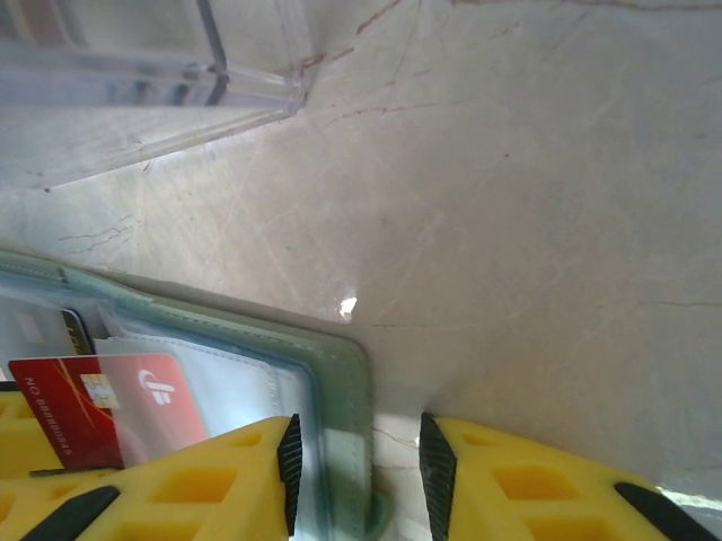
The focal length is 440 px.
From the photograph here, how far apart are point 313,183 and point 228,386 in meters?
0.05

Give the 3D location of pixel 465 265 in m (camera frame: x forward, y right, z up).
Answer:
(0.073, 0.018, 0.001)

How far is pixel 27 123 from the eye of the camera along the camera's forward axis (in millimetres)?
113

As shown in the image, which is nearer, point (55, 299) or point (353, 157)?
point (353, 157)

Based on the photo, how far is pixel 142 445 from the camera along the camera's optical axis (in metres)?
0.12

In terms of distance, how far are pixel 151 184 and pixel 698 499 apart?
120 millimetres

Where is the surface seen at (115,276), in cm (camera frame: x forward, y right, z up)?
(12.3, -6.7, -0.1)

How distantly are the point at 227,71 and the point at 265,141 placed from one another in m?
0.01

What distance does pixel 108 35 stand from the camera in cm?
8.6

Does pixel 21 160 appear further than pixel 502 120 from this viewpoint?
Yes

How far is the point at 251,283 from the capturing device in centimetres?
9.8

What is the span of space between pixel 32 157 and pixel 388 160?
0.345 ft

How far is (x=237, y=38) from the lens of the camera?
0.248 ft

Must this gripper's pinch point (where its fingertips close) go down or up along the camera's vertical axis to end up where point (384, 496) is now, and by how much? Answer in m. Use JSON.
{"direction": "down", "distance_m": 0.019}

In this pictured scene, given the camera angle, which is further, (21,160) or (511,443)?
(21,160)

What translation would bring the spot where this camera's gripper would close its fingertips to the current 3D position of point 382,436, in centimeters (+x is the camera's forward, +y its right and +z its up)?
(0.5, 0.5, -0.2)

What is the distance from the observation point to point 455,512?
0.07 metres

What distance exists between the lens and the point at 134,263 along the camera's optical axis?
0.12 m

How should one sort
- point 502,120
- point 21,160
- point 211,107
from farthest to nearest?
point 21,160
point 211,107
point 502,120

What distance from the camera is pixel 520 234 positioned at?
0.218 ft

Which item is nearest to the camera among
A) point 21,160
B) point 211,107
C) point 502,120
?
point 502,120

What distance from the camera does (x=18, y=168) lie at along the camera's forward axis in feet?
0.41

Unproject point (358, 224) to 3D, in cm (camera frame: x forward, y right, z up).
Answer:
(7.9, 0.0, 0.8)

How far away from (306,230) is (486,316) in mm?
37

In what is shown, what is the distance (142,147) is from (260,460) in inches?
2.80

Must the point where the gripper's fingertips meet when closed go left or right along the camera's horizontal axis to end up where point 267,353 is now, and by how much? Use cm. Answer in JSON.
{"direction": "left", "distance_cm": 2.1}

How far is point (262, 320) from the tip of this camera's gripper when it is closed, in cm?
3.4
